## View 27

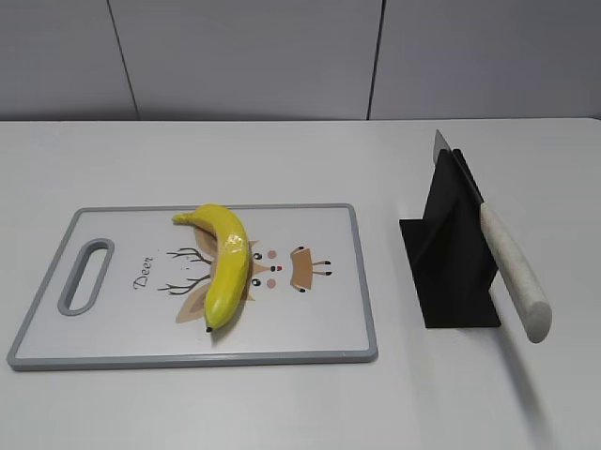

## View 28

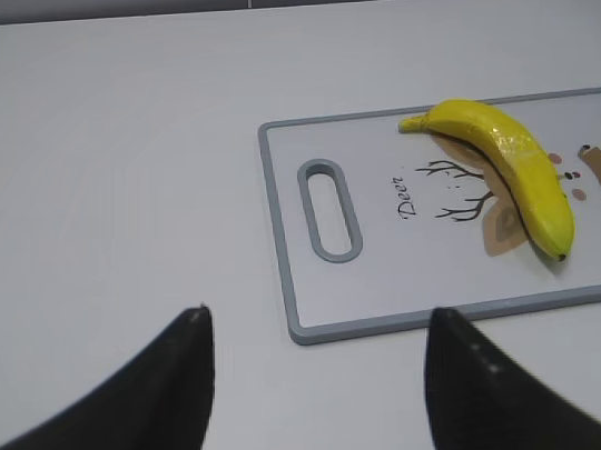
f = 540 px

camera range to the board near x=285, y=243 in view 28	423 millimeters.
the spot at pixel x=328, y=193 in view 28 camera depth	460 millimeters.
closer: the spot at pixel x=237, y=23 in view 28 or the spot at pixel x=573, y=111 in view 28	The spot at pixel x=573, y=111 in view 28.
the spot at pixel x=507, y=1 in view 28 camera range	648 millimeters.
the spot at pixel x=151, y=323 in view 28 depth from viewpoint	387 millimeters.
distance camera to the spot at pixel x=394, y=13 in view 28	638 millimeters.
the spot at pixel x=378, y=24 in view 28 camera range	621 millimeters.
